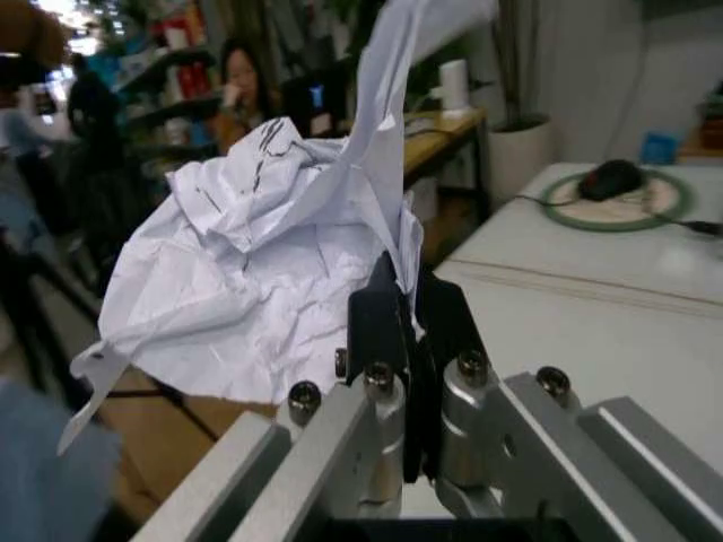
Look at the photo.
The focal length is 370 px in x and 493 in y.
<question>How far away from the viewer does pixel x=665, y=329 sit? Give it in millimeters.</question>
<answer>317</answer>
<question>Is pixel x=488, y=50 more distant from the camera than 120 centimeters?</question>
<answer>Yes.</answer>
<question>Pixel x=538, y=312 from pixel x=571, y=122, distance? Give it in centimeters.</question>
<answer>201.0</answer>
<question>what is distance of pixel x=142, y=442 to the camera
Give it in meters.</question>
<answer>1.418</answer>
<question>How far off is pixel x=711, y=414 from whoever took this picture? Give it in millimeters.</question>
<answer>258</answer>
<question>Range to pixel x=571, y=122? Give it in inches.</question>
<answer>78.3</answer>
